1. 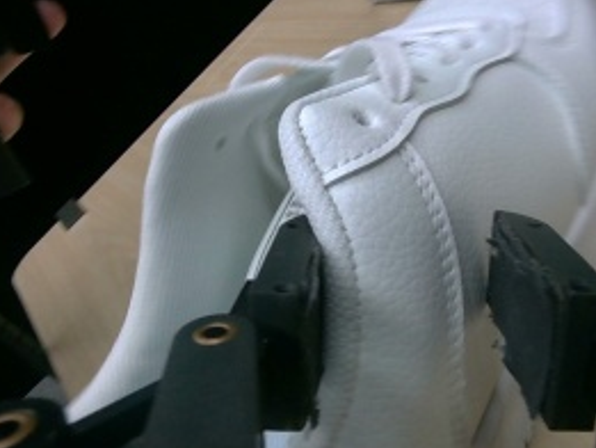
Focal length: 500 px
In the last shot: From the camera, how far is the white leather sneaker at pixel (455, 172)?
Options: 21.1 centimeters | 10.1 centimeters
10.1 centimeters
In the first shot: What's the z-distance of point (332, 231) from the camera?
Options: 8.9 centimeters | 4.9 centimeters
8.9 centimeters
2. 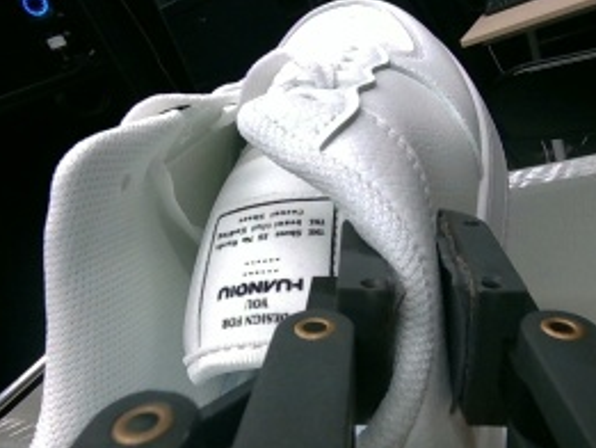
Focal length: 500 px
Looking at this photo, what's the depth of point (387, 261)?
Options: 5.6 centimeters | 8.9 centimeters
8.9 centimeters
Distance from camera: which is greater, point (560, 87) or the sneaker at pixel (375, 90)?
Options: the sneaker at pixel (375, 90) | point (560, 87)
point (560, 87)
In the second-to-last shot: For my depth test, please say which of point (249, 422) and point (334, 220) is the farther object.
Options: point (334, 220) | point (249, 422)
point (334, 220)
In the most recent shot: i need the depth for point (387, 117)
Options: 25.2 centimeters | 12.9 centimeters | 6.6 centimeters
12.9 centimeters
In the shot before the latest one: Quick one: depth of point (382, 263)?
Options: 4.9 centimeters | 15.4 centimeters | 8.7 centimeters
8.7 centimeters
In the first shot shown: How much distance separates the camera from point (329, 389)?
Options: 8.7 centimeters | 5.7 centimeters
8.7 centimeters
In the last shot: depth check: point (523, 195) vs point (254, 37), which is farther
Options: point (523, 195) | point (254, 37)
point (254, 37)
